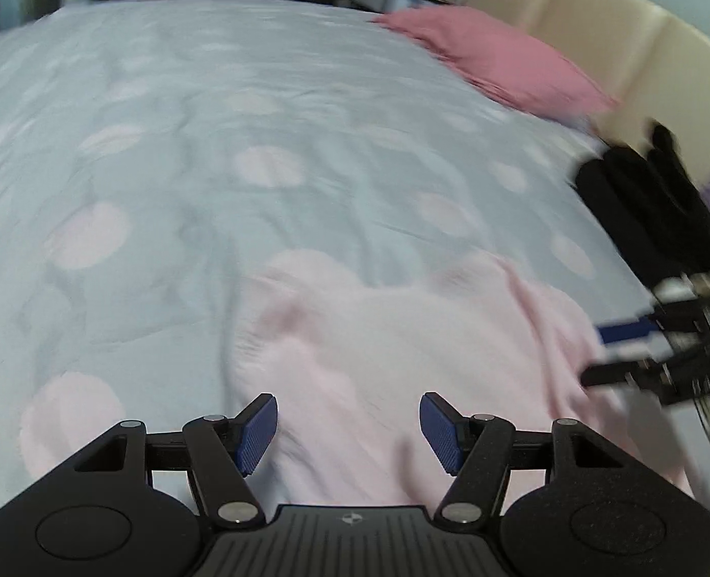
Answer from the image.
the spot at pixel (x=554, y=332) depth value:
26.6 centimeters
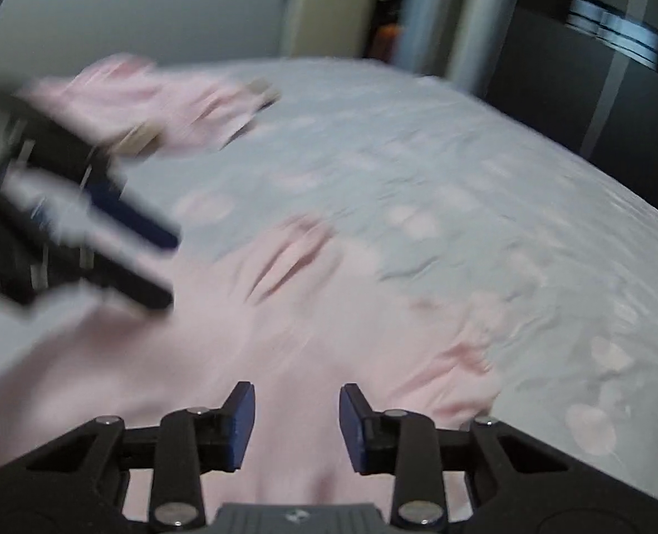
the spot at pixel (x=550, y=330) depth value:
43.9 centimeters
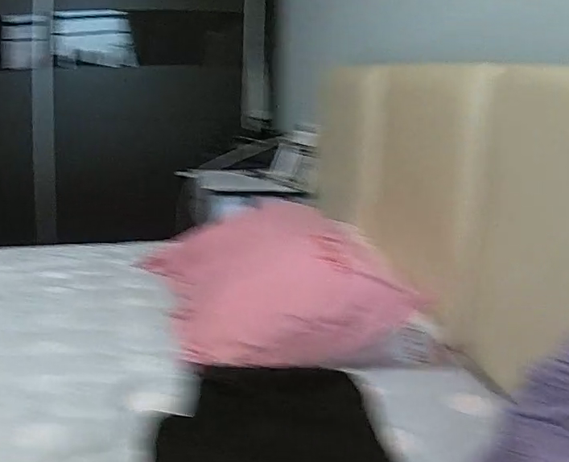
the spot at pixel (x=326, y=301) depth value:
93.5 centimeters
